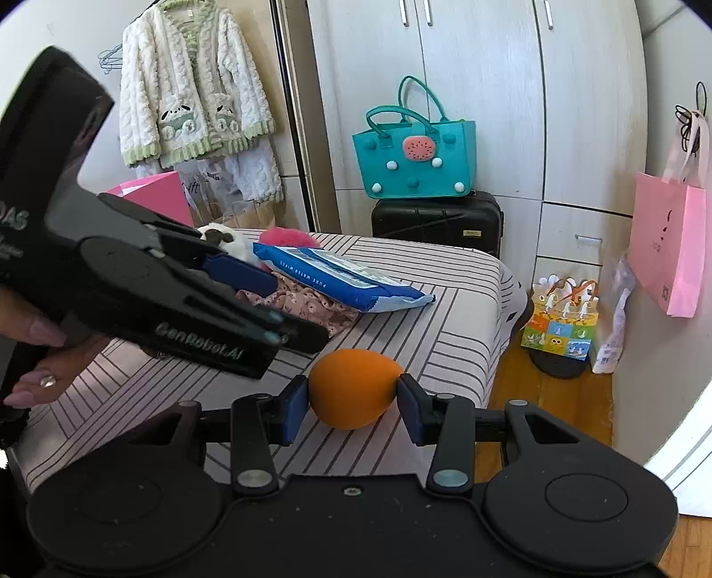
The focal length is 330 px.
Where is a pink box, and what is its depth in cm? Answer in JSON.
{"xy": [159, 193], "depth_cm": 35.6}
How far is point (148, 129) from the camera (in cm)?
76.3
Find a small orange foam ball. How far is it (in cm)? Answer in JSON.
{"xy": [352, 384], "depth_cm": 13.7}
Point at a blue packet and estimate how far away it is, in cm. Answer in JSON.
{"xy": [347, 282], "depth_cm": 21.8}
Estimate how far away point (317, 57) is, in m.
0.844
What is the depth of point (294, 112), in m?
0.786
